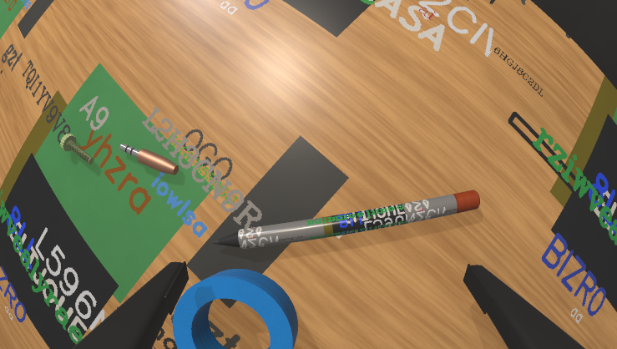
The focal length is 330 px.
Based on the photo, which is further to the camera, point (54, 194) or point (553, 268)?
point (54, 194)

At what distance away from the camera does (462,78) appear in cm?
13.6

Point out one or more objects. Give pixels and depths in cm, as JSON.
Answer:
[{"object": "plug", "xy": [152, 159], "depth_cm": 13.5}, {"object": "bolt", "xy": [72, 144], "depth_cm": 14.1}, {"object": "pen", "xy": [352, 221], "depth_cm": 12.4}]

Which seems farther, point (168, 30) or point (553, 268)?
point (168, 30)

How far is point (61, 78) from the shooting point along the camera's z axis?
0.154m

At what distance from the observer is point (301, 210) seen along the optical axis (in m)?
0.134

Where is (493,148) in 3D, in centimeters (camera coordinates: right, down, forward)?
(8.4, -1.2, 13.1)

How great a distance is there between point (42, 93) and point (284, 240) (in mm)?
180

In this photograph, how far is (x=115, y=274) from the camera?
137 mm

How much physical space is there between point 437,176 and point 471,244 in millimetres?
34

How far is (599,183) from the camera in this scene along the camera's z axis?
0.124m

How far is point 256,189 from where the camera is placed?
13.7 cm

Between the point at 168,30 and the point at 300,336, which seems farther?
the point at 168,30

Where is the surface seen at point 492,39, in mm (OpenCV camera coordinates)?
(93, -68, 137)

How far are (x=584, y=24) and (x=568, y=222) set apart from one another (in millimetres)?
381

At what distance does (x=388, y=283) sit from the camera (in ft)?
0.420

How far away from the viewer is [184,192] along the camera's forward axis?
13.9cm

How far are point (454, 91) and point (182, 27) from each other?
13.9 centimetres
